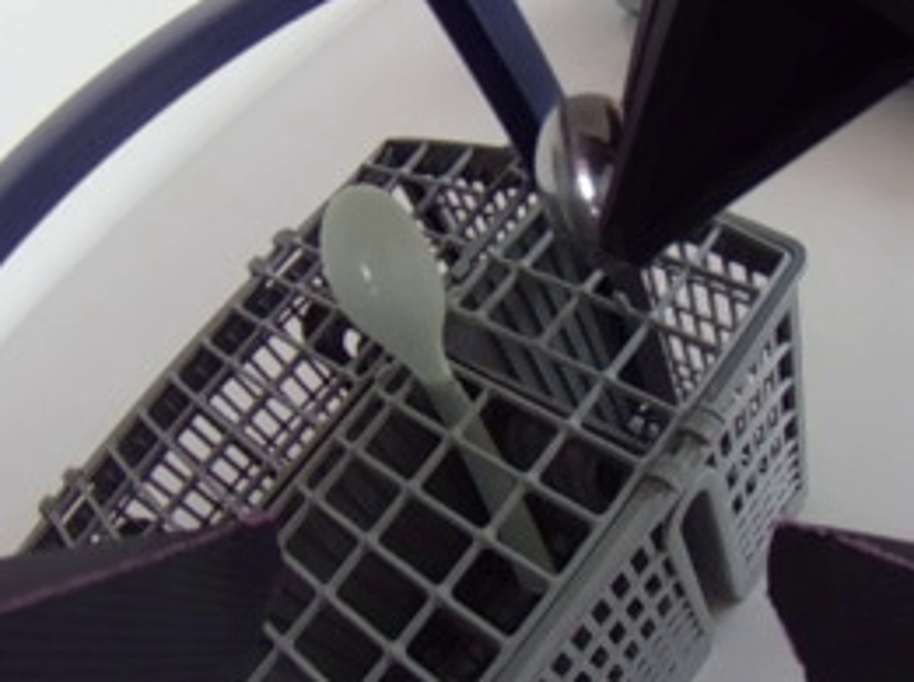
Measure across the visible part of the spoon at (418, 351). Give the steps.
Physical size: about 7.8 cm
Opposite edges: (346, 191), (508, 548)
Apparent size = sqrt((508 - 346)^2 + (548 - 191)^2) = 392 px
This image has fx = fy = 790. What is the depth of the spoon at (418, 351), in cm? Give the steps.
Distance from the camera = focal length * physical size / apparent size = 790 * 7.8 / 392 = 15.7 cm
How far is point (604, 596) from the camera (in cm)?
15.8
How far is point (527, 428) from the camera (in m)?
0.17
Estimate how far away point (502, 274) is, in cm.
19.5
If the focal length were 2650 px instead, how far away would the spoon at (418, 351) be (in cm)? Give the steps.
Distance from the camera = focal length * physical size / apparent size = 2650 * 7.8 / 392 = 52.7 cm
